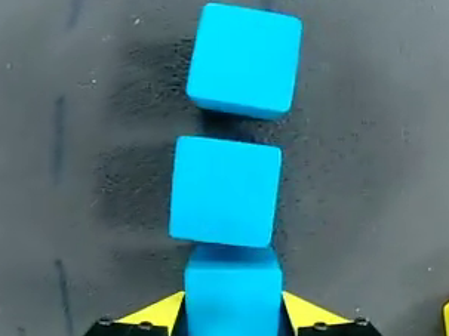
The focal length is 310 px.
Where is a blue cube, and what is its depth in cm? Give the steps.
Location: (242, 74)
Opposite edges: (193, 52), (297, 70)
Span in pixels = √((297 − 193)² + (70 − 52)²) = 106 px
Physical span ≈ 3.0 cm
Depth = focal length × physical span ÷ span in pixels = 310 × 3.0 ÷ 106 = 8.8 cm
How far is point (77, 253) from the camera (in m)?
0.12
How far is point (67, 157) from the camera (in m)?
0.12
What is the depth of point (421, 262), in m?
0.12
